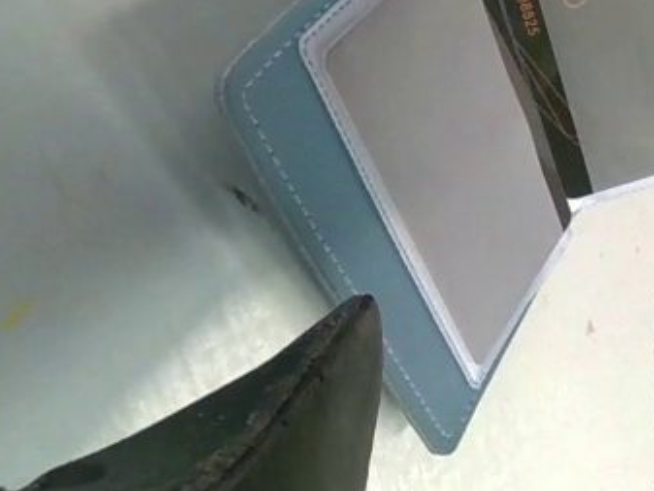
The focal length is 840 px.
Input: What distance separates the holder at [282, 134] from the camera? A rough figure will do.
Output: 0.15 metres
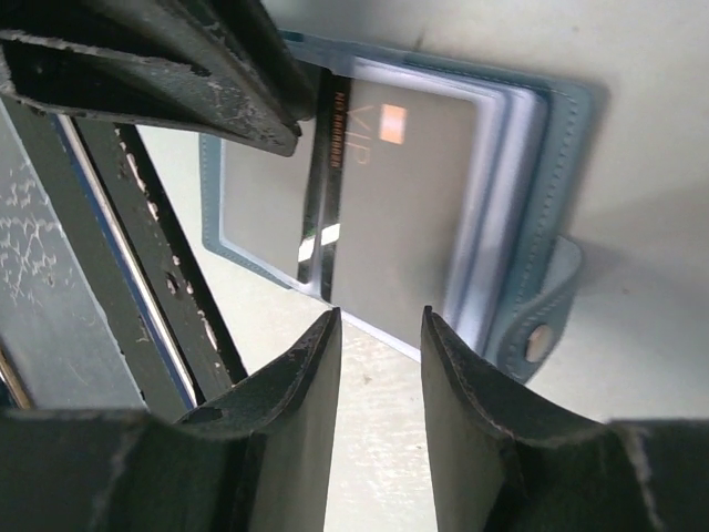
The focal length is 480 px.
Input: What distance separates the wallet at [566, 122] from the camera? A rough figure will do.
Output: 0.13 metres
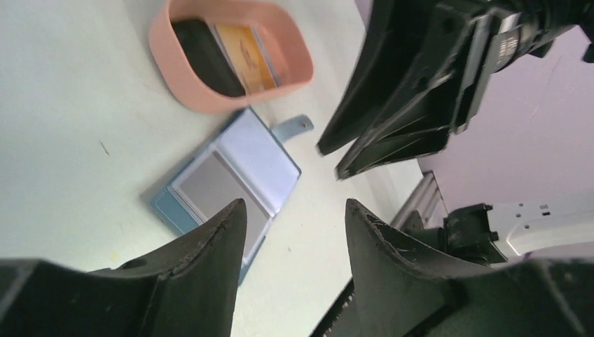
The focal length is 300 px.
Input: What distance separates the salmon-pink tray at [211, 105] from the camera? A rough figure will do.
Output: 0.26 metres
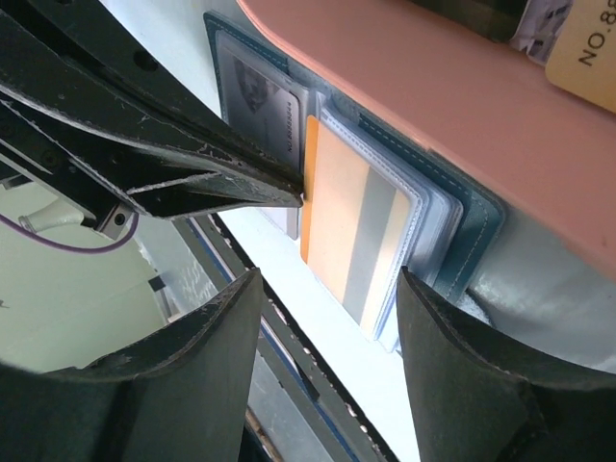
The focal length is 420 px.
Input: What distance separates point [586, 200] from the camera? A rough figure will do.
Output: 0.06 metres
